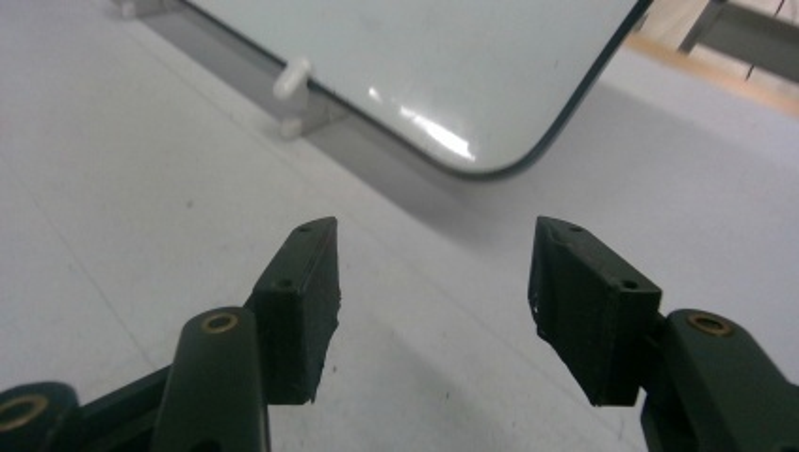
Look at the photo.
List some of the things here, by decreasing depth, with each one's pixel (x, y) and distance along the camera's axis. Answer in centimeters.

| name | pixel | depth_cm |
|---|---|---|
| white plastic peg | [294, 76] | 19.3 |
| white glossy panel | [475, 85] | 16.9 |

